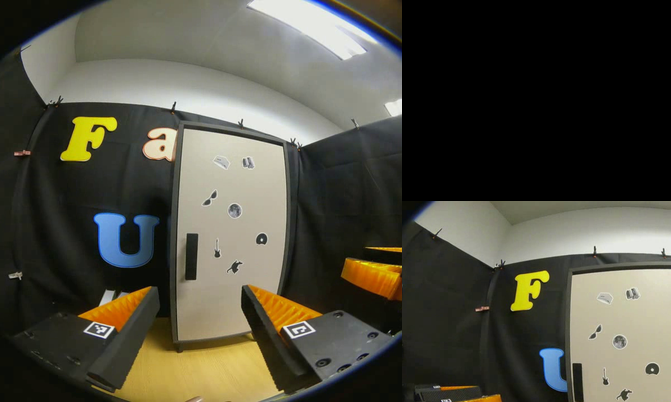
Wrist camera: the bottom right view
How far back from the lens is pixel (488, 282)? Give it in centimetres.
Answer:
143.8 centimetres
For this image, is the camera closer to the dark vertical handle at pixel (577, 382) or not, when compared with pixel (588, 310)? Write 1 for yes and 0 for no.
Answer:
1
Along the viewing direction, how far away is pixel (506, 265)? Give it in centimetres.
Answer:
146.1 centimetres
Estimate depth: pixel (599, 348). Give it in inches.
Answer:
17.9 inches
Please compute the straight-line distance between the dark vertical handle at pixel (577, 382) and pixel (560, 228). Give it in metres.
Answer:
1.848 metres
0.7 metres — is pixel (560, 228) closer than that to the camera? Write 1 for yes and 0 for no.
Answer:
0
